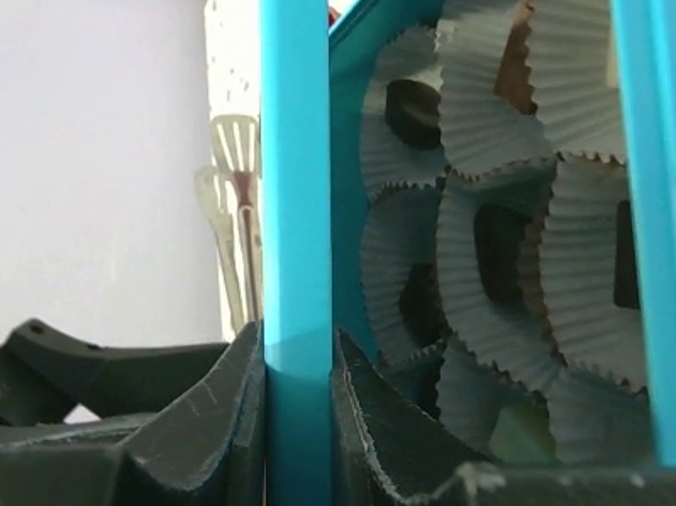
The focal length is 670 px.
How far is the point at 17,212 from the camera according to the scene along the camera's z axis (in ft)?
2.453

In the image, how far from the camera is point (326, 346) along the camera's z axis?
0.111m

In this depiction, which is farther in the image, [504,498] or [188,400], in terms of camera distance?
[188,400]

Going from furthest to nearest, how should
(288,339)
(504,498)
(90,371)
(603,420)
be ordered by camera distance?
(90,371) → (603,420) → (288,339) → (504,498)

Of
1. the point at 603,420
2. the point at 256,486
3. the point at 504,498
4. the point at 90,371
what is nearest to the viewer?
the point at 504,498

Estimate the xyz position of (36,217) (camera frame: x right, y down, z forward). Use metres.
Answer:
(-0.350, -0.041, 0.754)

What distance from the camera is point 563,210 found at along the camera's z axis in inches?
7.24

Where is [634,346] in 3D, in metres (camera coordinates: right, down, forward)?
(0.074, 0.023, 0.169)

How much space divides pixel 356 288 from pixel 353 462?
0.219m

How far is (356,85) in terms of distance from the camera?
29.1 cm

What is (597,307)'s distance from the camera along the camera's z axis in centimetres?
18.0

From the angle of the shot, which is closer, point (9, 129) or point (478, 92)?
point (478, 92)

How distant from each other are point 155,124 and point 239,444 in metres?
0.786

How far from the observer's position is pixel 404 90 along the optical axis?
0.911ft

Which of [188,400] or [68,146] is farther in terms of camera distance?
[68,146]

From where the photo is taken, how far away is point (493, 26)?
0.223m

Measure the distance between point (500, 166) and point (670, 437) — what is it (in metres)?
0.119

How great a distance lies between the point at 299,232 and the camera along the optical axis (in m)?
0.112

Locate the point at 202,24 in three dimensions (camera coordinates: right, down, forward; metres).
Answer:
(-0.174, -0.292, 0.845)

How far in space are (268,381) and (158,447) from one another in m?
0.033

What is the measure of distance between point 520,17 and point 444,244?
8.1cm

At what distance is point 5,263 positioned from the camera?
73.8 cm

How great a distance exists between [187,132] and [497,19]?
0.657 m
